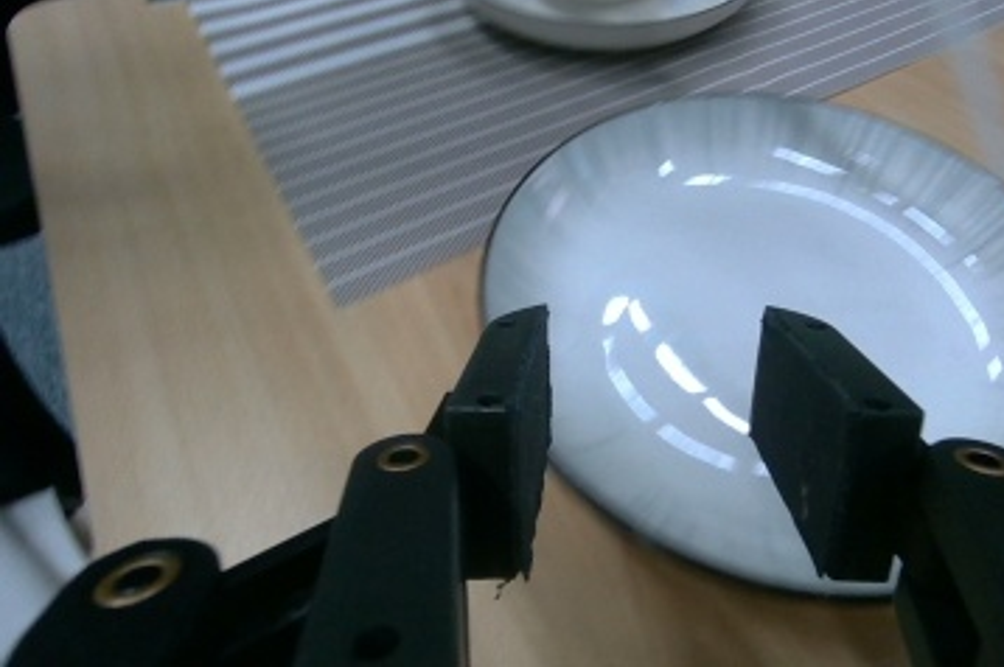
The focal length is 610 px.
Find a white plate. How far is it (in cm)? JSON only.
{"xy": [559, 29], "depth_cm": 28.3}
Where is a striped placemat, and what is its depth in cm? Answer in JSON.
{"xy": [408, 107], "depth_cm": 28.8}
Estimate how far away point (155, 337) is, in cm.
21.0
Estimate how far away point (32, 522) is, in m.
0.237
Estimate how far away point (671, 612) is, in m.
0.160
